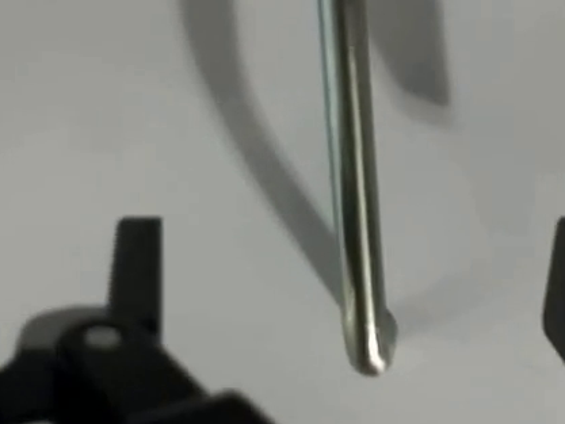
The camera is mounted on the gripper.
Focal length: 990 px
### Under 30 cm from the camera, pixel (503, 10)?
Yep

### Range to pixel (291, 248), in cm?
20.9 cm

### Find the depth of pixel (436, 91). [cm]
20.0 cm

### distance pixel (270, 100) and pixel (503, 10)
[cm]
4.8 cm

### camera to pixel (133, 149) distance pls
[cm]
20.6 cm

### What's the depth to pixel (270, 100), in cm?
20.3 cm

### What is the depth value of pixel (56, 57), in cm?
20.3 cm

